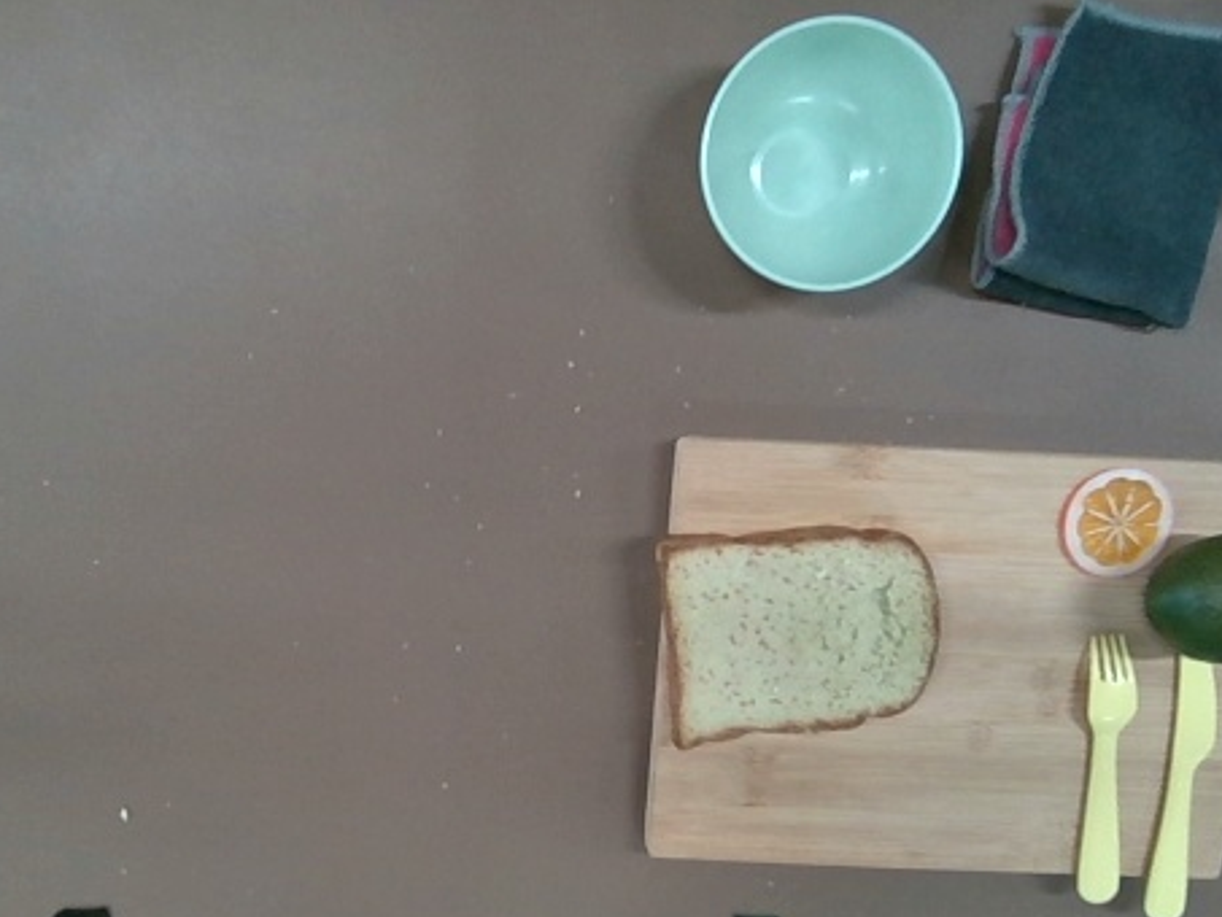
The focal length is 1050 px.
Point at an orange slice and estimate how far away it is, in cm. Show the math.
Pixel: (1118, 521)
Opposite edges: (1058, 521), (1172, 521)
Span in pixels = 1172 - 1058 = 114 px
True span ≈ 5.9 cm
Depth = focal length × true span / span in pixels = 1050 × 5.9 / 114 = 54.3 cm
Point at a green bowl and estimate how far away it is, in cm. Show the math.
Pixel: (832, 152)
Opposite edges: (832, 17), (832, 292)
Span in pixels = 292 - 17 = 275 px
True span ≈ 12.1 cm
Depth = focal length × true span / span in pixels = 1050 × 12.1 / 275 = 46.2 cm
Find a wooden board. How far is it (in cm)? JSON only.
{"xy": [972, 656], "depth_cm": 56.3}
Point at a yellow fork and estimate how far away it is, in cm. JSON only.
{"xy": [1101, 770], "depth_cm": 57.0}
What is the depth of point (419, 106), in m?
0.522
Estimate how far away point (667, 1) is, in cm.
51.0
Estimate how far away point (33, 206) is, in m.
0.535
